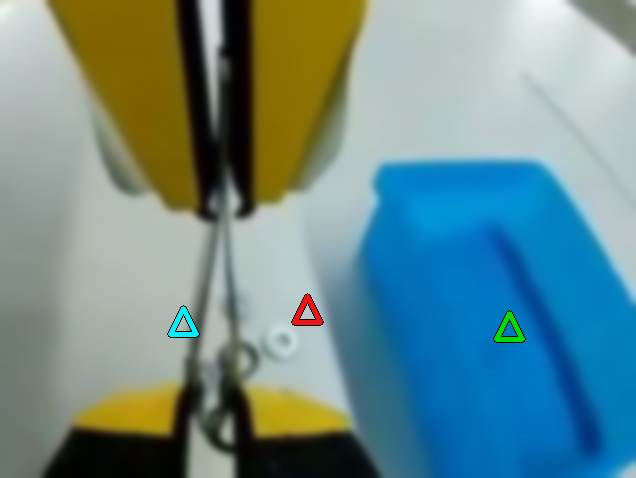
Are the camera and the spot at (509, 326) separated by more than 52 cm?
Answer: no
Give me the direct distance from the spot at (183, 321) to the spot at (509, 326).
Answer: 16.7 cm
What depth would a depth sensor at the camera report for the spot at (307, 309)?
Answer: 20.7 cm
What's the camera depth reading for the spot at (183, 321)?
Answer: 18.7 cm
